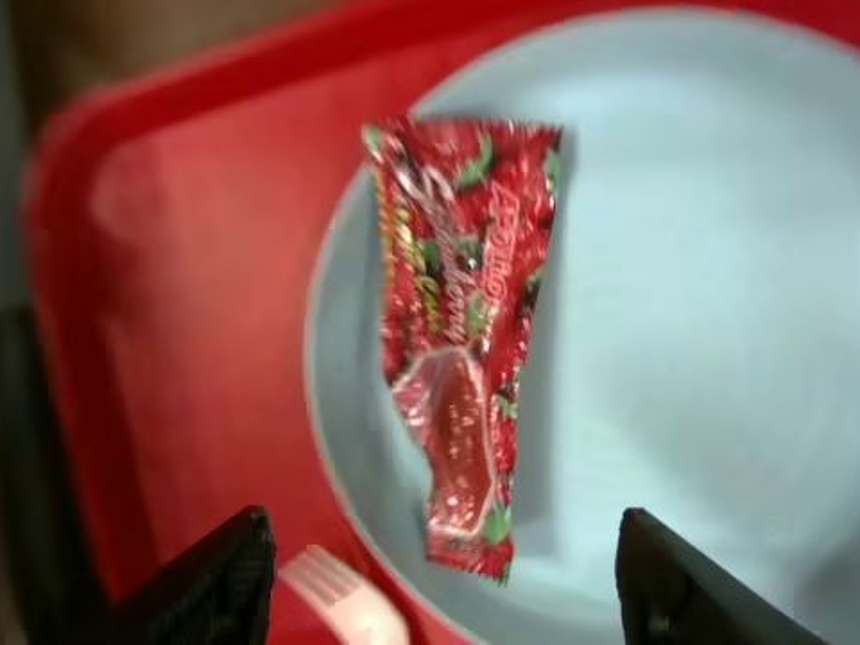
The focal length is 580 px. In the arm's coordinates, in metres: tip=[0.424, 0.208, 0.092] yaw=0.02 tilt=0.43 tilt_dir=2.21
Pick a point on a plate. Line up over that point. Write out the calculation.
Plate: at (737, 307)
Spot straight below the gripper: (515, 417)
Gap right in the picture ≈ 0.060 m
Gap up in the picture ≈ 0.034 m
Picture right, in the arm's axes = (cos(yaw), sin(yaw)) = (cos(0.02), sin(0.02)) = (1.000, 0.020)
Picture up, in the arm's axes = (-sin(yaw), cos(yaw)) = (-0.020, 1.000)
Move = gap right · picture right + gap up · picture up = 0.060 · (1.000, 0.020) + 0.034 · (-0.020, 1.000) = (0.059, 0.035) m
Target = tip + move = (0.424, 0.208) + (0.059, 0.035) = (0.483, 0.243) m
Length of the move = √(0.059² + 0.035²) = 0.069 m
Lined up already (within 0.02 m)? 0.069 ≥ 0.02, so no
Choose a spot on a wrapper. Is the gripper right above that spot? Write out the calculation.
Wrapper: at (459, 341)
Spot straight below the gripper: (515, 417)
Gap right in the picture ≈ -0.018 m
Gap up in the picture ≈ 0.022 m
Picture right, in the arm's axes = (cos(yaw), sin(yaw)) = (cos(0.02), sin(0.02)) = (1.000, 0.020)
Picture up, in the arm's axes = (-sin(yaw), cos(yaw)) = (-0.020, 1.000)
Move = gap right · picture right + gap up · picture up = -0.018 · (1.000, 0.020) + 0.022 · (-0.020, 1.000) = (-0.018, 0.022) m
Target = tip + move = (0.424, 0.208) + (-0.018, 0.022) = (0.406, 0.230) m
Length of the move = √((-0.018)² + 0.022²) = 0.028 m
Lined up (within 0.02 m)? 0.028 ≥ 0.02, so no
